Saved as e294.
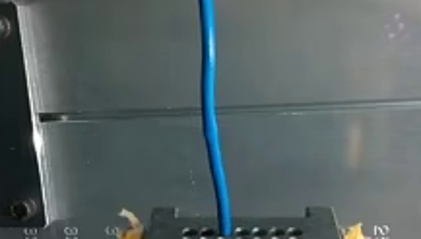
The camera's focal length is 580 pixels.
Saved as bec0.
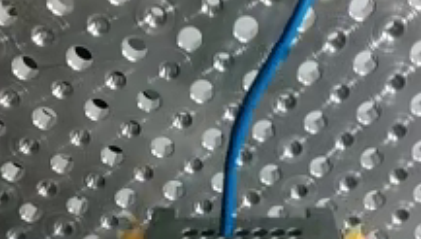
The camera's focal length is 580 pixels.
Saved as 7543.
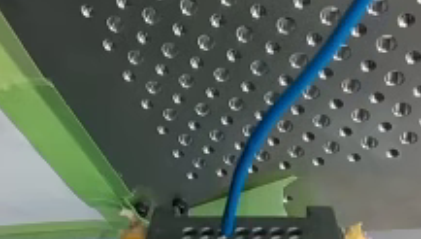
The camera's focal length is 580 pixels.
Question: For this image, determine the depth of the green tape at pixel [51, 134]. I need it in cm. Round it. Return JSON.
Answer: {"value_cm": 36}

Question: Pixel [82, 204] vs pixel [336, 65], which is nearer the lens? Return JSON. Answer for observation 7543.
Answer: {"value": "pixel [336, 65]"}

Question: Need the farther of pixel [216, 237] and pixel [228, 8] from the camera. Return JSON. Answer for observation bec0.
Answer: {"value": "pixel [228, 8]"}

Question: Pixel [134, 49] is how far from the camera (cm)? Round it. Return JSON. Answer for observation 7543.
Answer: {"value_cm": 30}

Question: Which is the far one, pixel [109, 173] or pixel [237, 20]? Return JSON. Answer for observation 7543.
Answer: {"value": "pixel [109, 173]"}

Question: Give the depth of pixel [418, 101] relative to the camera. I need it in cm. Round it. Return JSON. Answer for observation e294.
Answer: {"value_cm": 23}

